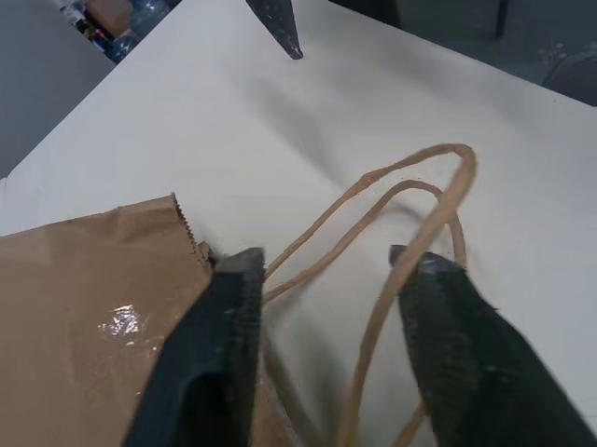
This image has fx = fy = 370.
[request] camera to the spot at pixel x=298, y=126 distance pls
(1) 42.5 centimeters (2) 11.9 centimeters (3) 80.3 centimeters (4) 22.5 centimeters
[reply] (4)
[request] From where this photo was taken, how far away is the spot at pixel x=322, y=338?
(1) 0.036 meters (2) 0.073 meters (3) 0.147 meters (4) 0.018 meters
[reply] (3)
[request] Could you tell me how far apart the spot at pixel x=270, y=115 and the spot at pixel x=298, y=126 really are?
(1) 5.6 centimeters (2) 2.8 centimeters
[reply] (2)
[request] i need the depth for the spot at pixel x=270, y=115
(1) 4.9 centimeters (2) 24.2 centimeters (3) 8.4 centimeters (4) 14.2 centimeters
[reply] (2)
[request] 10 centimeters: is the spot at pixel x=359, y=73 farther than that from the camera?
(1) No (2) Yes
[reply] (2)
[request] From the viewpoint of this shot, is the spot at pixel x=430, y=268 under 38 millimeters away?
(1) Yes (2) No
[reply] (2)
